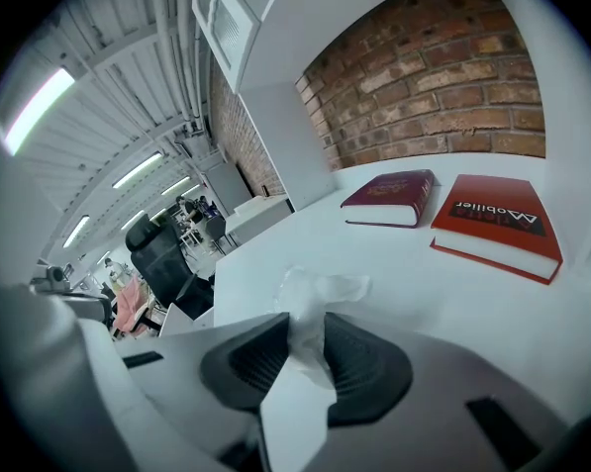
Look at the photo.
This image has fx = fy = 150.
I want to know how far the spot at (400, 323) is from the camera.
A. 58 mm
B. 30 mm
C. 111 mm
C
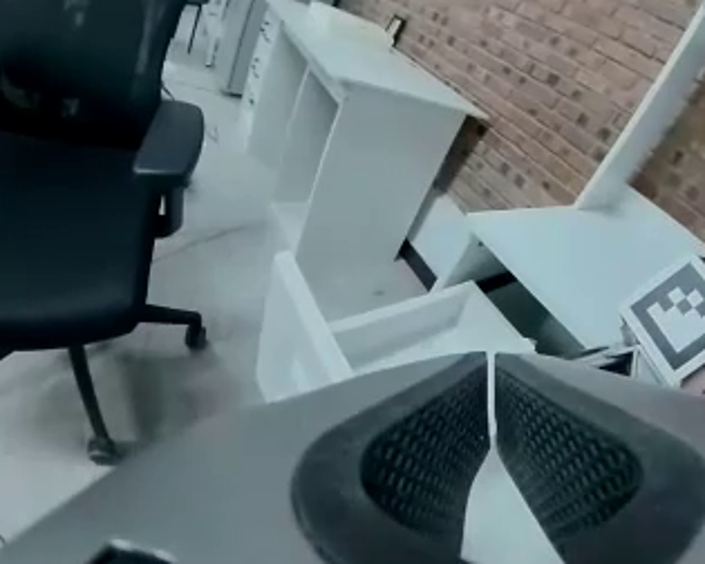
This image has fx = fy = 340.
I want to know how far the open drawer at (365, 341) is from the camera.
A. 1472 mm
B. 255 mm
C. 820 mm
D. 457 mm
D
